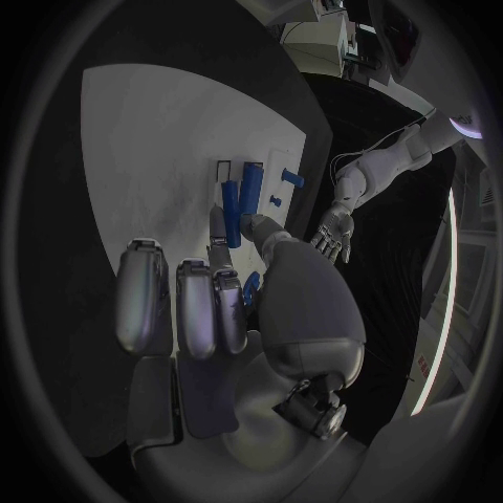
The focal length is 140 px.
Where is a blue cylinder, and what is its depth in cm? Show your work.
Pixel: (252, 173)
Endpoints: (241, 187), (260, 190)
Span in pixels = sqrt((260 - 241)^2 + (190 - 187)^2) = 19 px
Real span ≈ 2.5 cm
Depth = focal length * real span / span in pixels = 140 * 2.5 / 19 = 18.4 cm
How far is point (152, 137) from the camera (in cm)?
8.7
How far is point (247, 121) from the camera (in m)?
0.158
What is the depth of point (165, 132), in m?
0.093
